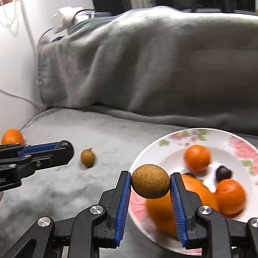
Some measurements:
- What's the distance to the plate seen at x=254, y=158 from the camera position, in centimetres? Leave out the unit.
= 17.9
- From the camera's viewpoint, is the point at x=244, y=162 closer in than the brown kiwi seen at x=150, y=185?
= No.
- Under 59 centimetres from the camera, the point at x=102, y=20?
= Yes.
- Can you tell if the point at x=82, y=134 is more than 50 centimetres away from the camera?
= No.
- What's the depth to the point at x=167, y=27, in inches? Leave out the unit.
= 8.8
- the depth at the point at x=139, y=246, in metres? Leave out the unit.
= 0.161
